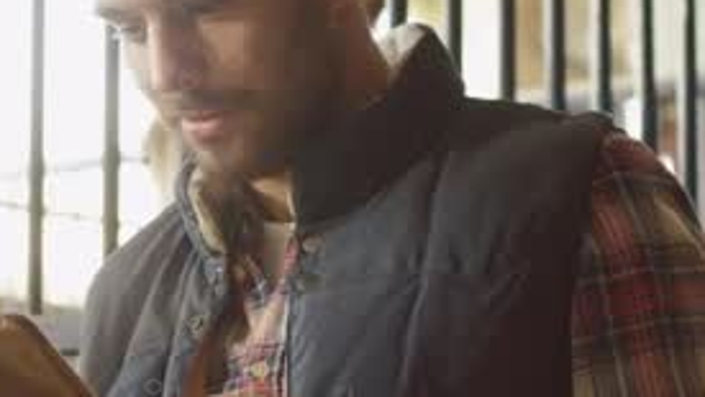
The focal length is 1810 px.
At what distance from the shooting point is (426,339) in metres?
1.06

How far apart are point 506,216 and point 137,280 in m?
0.33

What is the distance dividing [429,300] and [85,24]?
4.28 metres

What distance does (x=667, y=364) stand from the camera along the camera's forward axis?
1032 mm

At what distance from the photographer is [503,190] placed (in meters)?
1.09

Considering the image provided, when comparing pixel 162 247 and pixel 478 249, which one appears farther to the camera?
pixel 162 247

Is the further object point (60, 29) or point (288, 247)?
point (60, 29)

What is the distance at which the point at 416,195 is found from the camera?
44.4 inches

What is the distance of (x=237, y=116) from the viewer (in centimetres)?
113

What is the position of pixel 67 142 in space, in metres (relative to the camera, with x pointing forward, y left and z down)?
(5.34, 0.84, -0.17)

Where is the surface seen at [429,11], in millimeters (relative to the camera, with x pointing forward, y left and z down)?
(6562, -272, -667)

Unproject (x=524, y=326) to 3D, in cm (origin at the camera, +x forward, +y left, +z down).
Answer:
(105, -10, 7)

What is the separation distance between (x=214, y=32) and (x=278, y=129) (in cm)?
7

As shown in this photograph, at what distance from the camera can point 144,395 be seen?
121cm

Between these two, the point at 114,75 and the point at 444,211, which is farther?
the point at 114,75

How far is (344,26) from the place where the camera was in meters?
1.20

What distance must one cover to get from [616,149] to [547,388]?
0.16 m

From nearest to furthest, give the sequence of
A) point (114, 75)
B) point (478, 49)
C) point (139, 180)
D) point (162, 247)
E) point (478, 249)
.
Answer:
point (478, 249)
point (162, 247)
point (114, 75)
point (139, 180)
point (478, 49)

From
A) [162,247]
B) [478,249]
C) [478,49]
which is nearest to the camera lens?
[478,249]

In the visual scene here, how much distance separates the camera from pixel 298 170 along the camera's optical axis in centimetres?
114

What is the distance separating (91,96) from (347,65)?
4316mm

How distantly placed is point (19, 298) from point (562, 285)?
152 inches

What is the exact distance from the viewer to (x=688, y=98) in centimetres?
209
